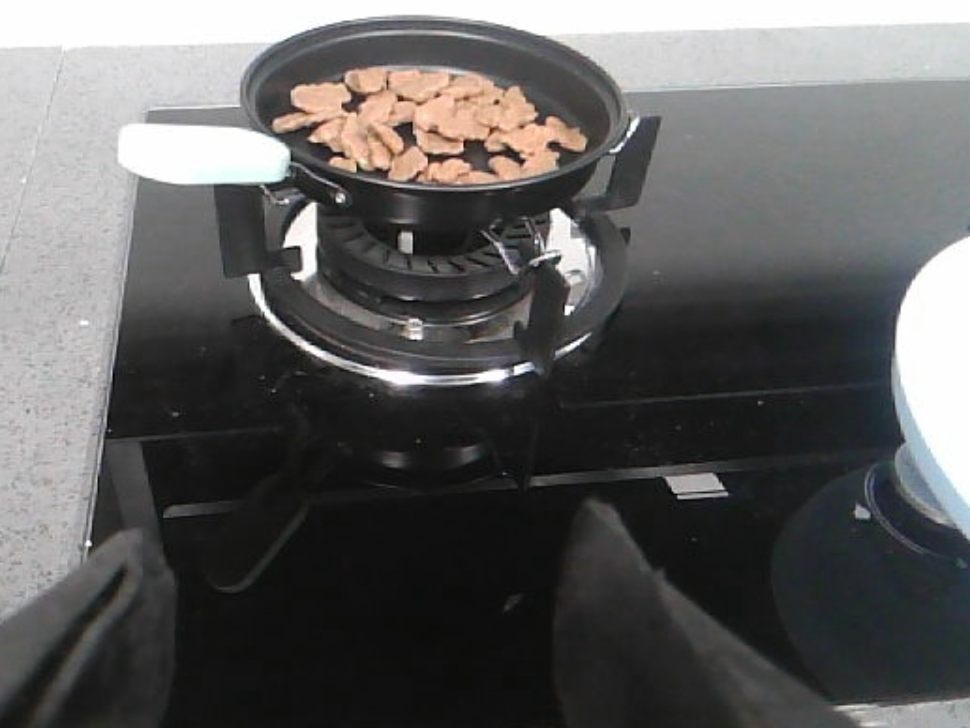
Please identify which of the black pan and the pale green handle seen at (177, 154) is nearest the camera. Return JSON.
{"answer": "pale green handle"}
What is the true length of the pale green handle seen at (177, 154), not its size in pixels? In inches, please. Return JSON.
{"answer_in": 2.4}
